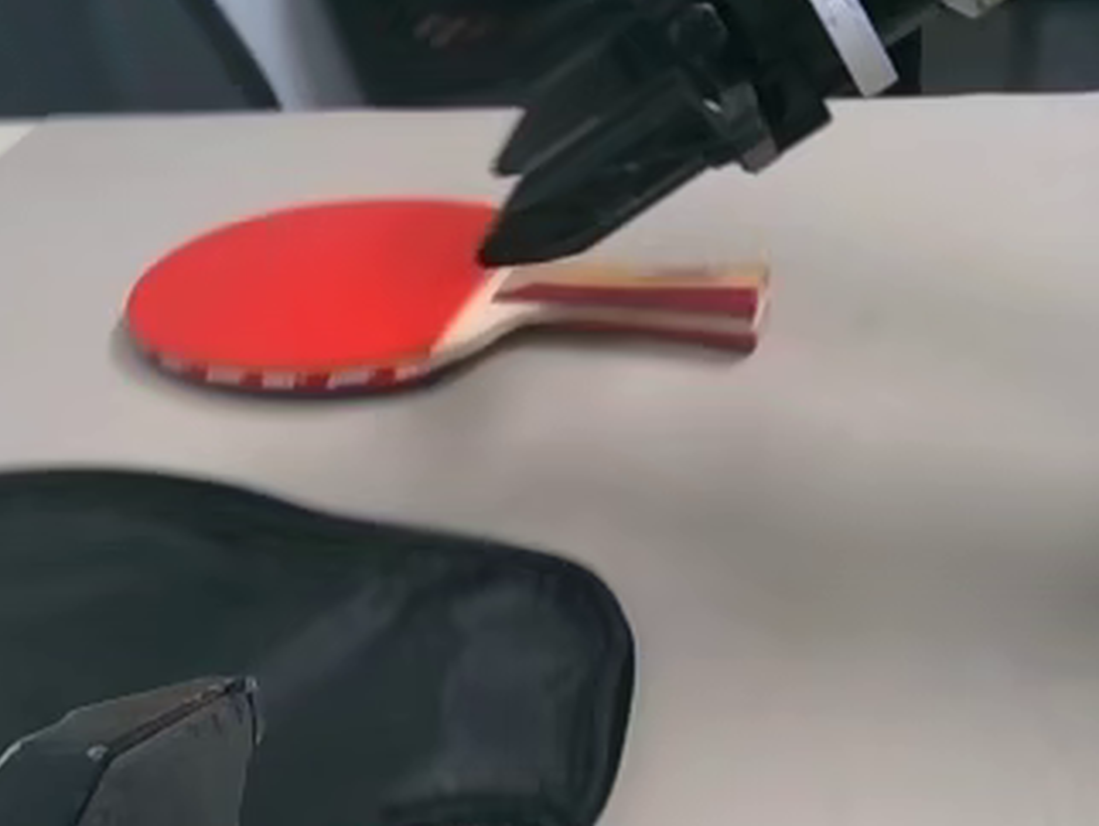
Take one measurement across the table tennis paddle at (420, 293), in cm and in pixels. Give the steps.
True span ≈ 24.2 cm
Edges: (126, 311), (763, 273)
Apparent span = √((763 - 126)² + (311 - 273)²) = 638 px
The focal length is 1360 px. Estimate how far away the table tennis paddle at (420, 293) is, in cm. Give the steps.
Distance = focal length × true span / apparent span = 1360 × 24.2 / 638 = 51.6 cm
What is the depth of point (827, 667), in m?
0.34
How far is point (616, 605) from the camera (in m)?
0.35
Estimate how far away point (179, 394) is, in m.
0.48
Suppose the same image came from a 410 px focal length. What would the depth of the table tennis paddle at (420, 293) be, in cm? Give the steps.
Distance = focal length × true span / apparent span = 410 × 24.2 / 638 = 15.6 cm
